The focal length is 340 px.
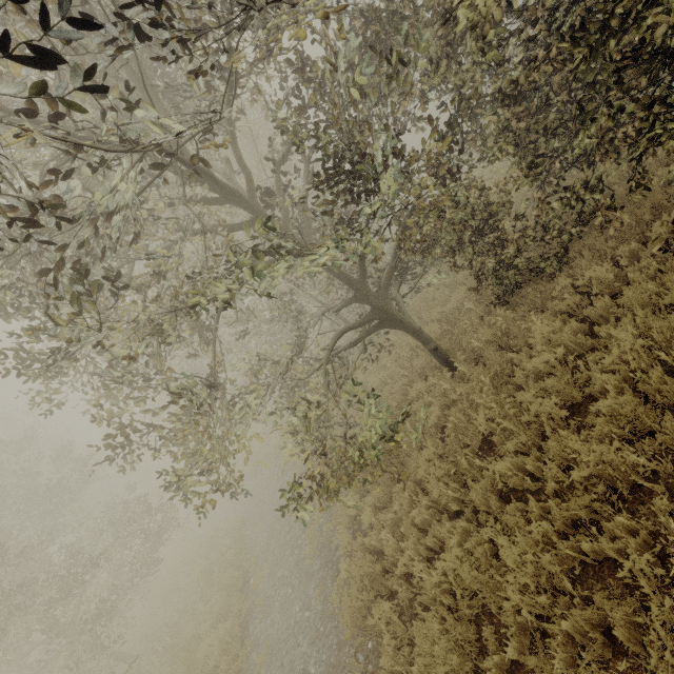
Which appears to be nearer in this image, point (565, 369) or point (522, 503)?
point (522, 503)

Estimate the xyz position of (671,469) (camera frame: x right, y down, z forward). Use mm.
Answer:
(3401, 1344, 3428)

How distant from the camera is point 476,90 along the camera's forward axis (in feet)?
16.1

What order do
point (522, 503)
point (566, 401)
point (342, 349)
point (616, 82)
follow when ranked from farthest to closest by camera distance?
point (342, 349) → point (566, 401) → point (522, 503) → point (616, 82)

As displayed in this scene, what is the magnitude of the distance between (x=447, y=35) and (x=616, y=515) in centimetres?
585

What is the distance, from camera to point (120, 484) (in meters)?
29.8

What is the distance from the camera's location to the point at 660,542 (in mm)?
3174

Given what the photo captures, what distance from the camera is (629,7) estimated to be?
2.90 m

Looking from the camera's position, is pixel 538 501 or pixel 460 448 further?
pixel 460 448

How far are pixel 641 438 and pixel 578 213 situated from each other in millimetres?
3847

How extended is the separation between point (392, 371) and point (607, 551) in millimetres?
7030

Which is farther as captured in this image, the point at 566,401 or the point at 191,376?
the point at 566,401

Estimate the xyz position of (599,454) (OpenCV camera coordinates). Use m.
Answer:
(2.81, 1.26, 3.60)

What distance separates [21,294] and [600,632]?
25.0ft

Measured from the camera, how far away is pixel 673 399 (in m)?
3.72

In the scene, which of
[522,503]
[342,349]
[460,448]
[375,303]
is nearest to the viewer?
[522,503]

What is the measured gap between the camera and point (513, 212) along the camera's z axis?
9.83 m

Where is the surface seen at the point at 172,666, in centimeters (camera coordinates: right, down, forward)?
(-522, 1043, 1068)

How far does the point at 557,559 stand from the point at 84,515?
16607mm

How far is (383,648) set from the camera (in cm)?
468

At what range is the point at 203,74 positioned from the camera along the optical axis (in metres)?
2.57

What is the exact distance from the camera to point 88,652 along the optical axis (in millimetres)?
11344

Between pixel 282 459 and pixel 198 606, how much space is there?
219 inches
